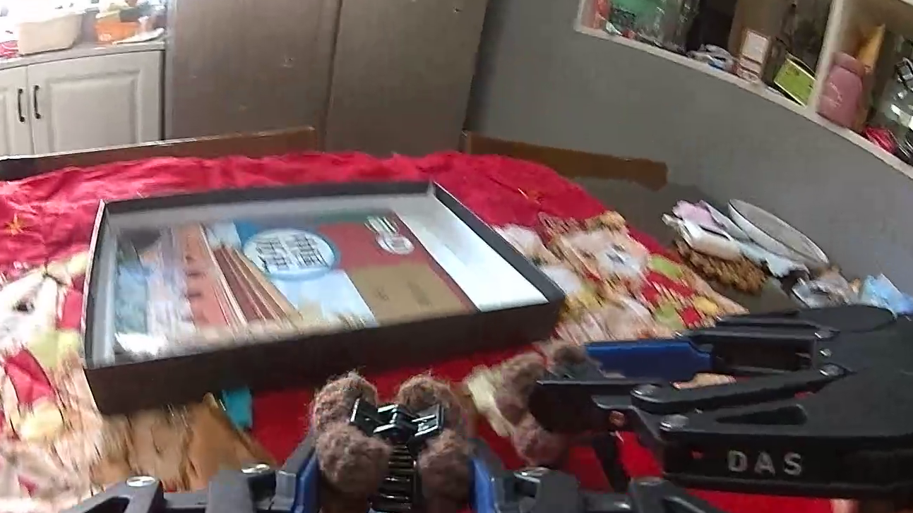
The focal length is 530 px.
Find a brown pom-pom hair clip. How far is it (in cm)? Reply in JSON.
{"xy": [401, 456], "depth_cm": 13.6}
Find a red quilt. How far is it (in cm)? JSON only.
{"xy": [32, 223], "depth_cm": 40.9}
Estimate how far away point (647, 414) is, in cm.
14.5
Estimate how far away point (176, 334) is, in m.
0.32
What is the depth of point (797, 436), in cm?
9.8
